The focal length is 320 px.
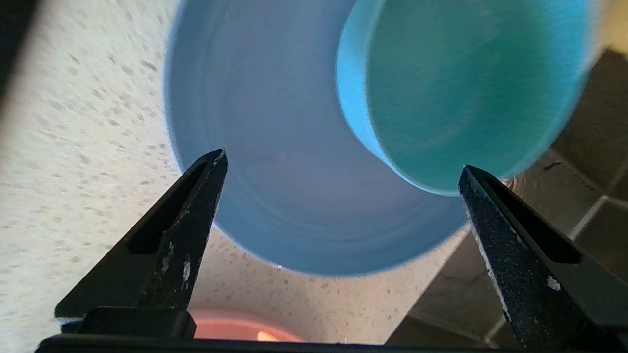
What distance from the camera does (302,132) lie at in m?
0.18

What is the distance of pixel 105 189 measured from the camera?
15.4 cm

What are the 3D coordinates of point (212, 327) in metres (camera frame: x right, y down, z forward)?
(-0.061, 0.088, 0.190)

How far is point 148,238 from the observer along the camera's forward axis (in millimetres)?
80

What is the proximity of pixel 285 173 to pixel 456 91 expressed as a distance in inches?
4.68

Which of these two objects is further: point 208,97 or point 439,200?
point 439,200

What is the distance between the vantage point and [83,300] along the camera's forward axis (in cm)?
6.2

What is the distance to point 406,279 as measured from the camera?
23.5 centimetres

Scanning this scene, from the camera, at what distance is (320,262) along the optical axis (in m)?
0.20

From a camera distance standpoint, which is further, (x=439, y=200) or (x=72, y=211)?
(x=439, y=200)

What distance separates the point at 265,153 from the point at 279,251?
0.189ft

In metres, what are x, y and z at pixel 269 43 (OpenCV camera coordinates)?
(-0.023, -0.069, 0.158)

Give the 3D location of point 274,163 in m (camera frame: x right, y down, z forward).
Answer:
(-0.023, -0.010, 0.181)

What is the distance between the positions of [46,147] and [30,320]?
0.10m

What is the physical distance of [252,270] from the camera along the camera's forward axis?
0.19m

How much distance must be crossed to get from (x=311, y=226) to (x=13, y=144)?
14.9cm

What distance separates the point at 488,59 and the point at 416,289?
0.17 metres

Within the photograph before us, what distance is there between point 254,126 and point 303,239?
73 millimetres

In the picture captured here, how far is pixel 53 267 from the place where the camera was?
0.519ft

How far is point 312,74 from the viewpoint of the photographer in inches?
6.75
